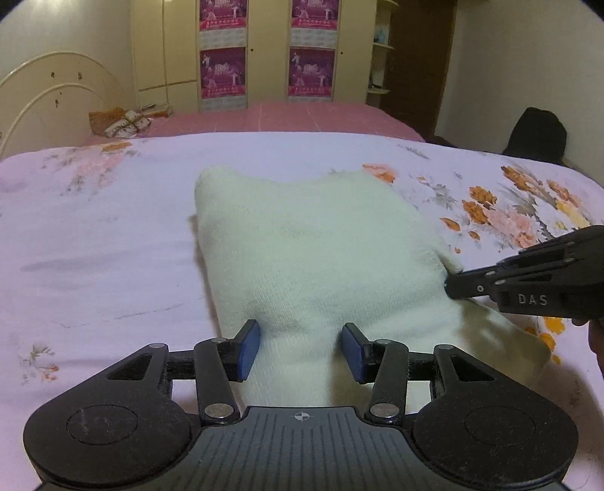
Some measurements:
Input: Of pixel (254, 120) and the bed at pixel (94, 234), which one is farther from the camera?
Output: Pixel (254, 120)
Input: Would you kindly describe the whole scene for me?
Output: The view shows an indoor room, with black gripper fingers with blue tips in the foreground and another black gripper marked "DAS" reaching in from the right. A pale piece of fabric lies in front of them on a light surface with a floral print. Behind it are a pink-covered surface, cream cabinet doors with pink posters, and a dark object on the right.
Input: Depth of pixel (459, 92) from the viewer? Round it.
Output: Approximately 259 centimetres
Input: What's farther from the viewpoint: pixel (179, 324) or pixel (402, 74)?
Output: Pixel (402, 74)
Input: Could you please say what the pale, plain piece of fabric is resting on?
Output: It is resting on a light-coloured cover with a floral print.
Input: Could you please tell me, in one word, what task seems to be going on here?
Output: Folding
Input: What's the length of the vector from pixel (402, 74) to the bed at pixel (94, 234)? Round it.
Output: Approximately 345 centimetres
